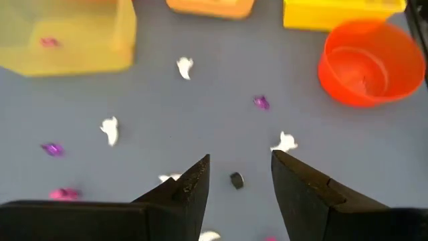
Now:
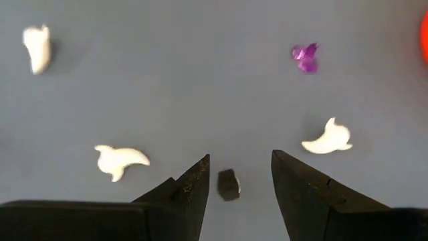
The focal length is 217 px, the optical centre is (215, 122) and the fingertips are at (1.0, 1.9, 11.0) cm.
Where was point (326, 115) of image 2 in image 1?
[280, 130]
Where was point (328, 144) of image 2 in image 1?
[284, 146]
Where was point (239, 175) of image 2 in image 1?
[242, 175]
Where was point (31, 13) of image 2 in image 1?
[104, 111]
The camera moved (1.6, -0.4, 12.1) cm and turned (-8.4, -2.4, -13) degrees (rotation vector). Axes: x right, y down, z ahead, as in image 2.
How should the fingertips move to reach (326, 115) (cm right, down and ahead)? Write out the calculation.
Match in image 1: (280, 130)
Lens distortion: small
With the camera's turn undone = (280, 130) rotated by (8.4, 2.4, 13) degrees = (290, 114)
Parallax in x = 290 - 326 = -36 px
Pixels from centre = 290 - 215 = 75 px
Depth = (focal length * move right - pixels from centre * move ahead) / parallax = (217 * 1.6 - 75 * 12.1) / (-36) = (347.2 - 907.5) / (-36) = -560.3 / (-36) = 15.6 cm
Right of the camera = (x - centre x) * depth / focal length = (326 - 215) * 15.6 / 217 = 8.0 cm
Down from the camera = (y - centre y) * depth / focal length = (115 - 122) * 15.6 / 217 = -0.5 cm
Offset = (right, down, depth) - fingertips = (8.0, -0.5, 15.6) - (1.0, 1.9, 11.0) = (7.0, -2.4, 4.6) cm
Between the fingers? no
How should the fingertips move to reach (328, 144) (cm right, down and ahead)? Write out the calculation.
Match in image 1: (284, 146)
Lens distortion: small
With the camera's turn undone = (284, 146) rotated by (8.4, 2.4, 13) degrees = (290, 130)
Parallax in x = 290 - 328 = -38 px
Pixels from centre = 290 - 215 = 75 px
Depth = (focal length * move right - pixels from centre * move ahead) / parallax = (217 * 1.6 - 75 * 12.1) / (-38) = (347.2 - 907.5) / (-38) = -560.3 / (-38) = 14.7 cm
Right of the camera = (x - centre x) * depth / focal length = (328 - 215) * 14.7 / 217 = 7.7 cm
Down from the camera = (y - centre y) * depth / focal length = (144 - 122) * 14.7 / 217 = 1.5 cm
Offset = (right, down, depth) - fingertips = (7.7, 1.5, 14.7) - (1.0, 1.9, 11.0) = (6.7, -0.4, 3.7) cm
Between the fingers? no
